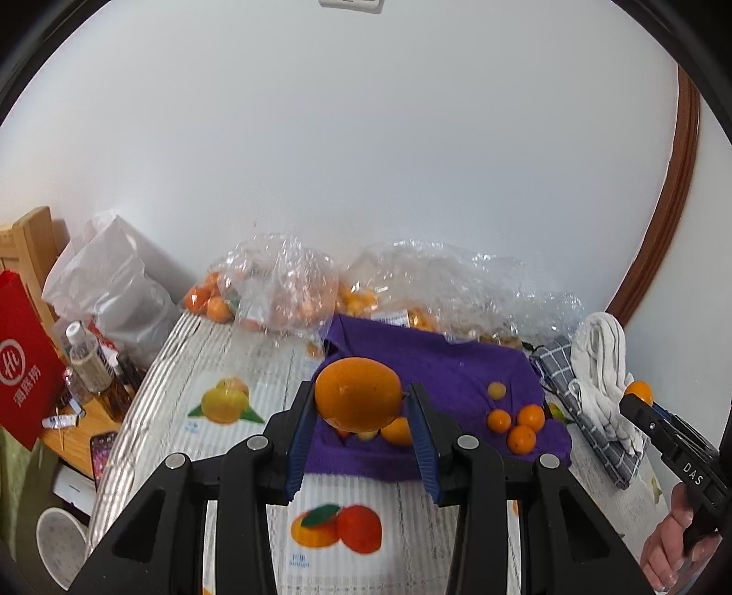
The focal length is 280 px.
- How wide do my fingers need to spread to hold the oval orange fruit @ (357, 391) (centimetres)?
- 3.5 cm.
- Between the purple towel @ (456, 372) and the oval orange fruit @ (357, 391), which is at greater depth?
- The purple towel.
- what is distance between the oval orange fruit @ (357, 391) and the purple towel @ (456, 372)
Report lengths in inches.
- 13.0 in.
